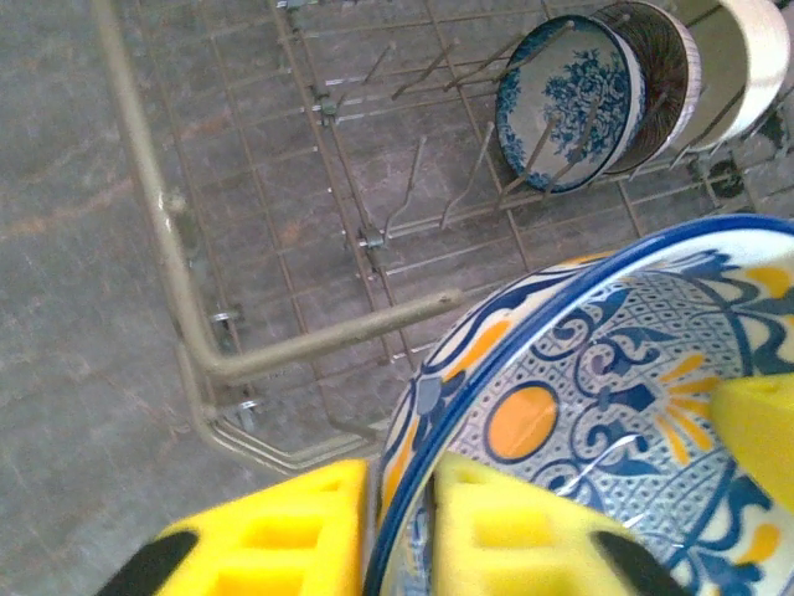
To get my fingers lined up with the dish rack located at (323, 334), which way and how far do I move sideways, in centimeters?

left by 1.7 centimetres

how far left right up down to get on the dark bowl located at (659, 75)
A. right by 17.1 centimetres, down by 6.6 centimetres
B. right by 17.1 centimetres, up by 6.6 centimetres
C. left by 17.1 centimetres, up by 6.6 centimetres
D. left by 17.1 centimetres, down by 6.6 centimetres

B.

Sideways adjustment for the white bowl located at (758, 51)?
A. right by 23.6 centimetres
B. left by 23.6 centimetres

A.

Depth of the dark bowl located at (659, 75) from the viewer?
A. 21.4 centimetres
B. 47.4 centimetres
C. 70.5 centimetres
D. 31.8 centimetres

D.

Gripper-frame vertical error to the blue floral bowl located at (566, 101)?
A. down by 4.7 centimetres
B. up by 4.7 centimetres

B.

How much space is there between your fingertips and the patterned bowl located at (596, 410)?
A. 9.8 centimetres
B. 14.7 centimetres
C. 6.5 centimetres
D. 22.1 centimetres

C.

